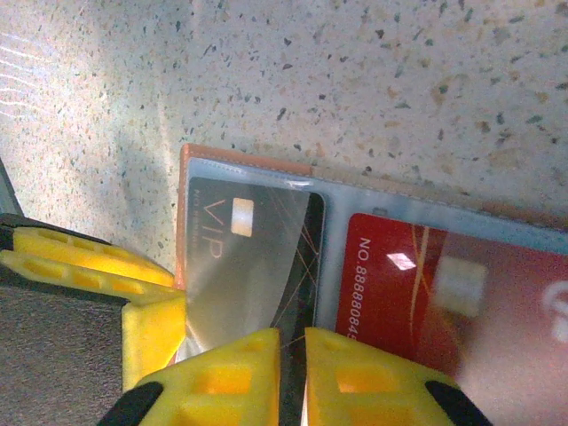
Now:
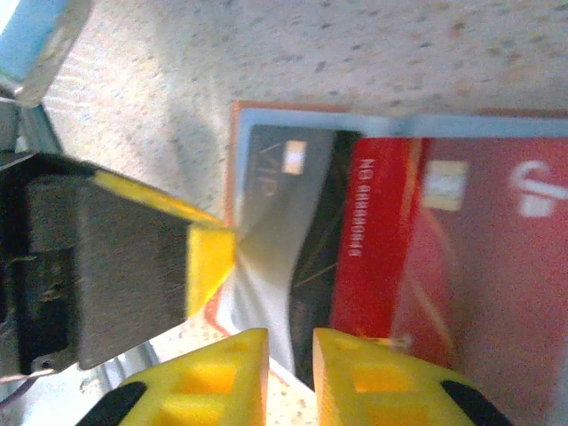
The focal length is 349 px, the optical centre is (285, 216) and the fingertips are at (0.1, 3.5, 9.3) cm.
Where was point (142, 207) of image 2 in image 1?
[64, 291]
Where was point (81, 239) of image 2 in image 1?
out of view
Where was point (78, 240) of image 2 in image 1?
out of view
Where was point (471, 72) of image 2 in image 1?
[456, 147]
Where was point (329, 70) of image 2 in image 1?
[291, 119]
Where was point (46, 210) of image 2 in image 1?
out of view
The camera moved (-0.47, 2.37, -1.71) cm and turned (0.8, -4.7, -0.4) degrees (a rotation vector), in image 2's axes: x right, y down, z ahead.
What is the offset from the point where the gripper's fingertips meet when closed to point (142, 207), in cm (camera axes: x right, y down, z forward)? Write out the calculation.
Same point in image 1: (64, 291)
Lens distortion: small
With the camera's turn undone = (64, 291) rotated by (-0.8, 4.7, 0.4) degrees = (101, 291)
Shift in y = 291 − 207 = 84 px
Pixels from centre = 291 − 216 = 75 px
Depth = (focal length × move down − pixels from centre × move ahead) ÷ shift = (349 × 2.37 − 75 × (-1.71)) ÷ 84 = (827.13 − (-128.25)) ÷ 84 = 955.38 ÷ 84 = 11.4 cm
Right of the camera = (x − centre x) × depth ÷ focal length = (142 − 285) × 11.4 ÷ 349 = -4.7 cm
Down from the camera = (y − centre y) × depth ÷ focal length = (207 − 216) × 11.4 ÷ 349 = -0.3 cm
Offset = (right, down, depth) − fingertips = (-4.7, -0.3, 11.4) − (0.1, 3.5, 9.3) = (-4.8, -3.8, 2.1) cm
Is that point where the fingertips would close? no
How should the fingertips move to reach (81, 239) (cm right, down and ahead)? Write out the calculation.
Same point in image 1: out of view, so can't triangulate
Depth ≈ 10.0 cm
Right of the camera = (x − centre x) × depth ÷ focal length = (81 − 285) × 10.0 ÷ 349 = -5.8 cm
Down from the camera = (y − centre y) × depth ÷ focal length = (239 − 216) × 10.0 ÷ 349 = 0.7 cm
Offset = (right, down, depth) − fingertips = (-5.8, 0.7, 10.0) − (0.1, 3.5, 9.3) = (-5.9, -2.8, 0.7) cm
Is that point where the fingertips would close? no
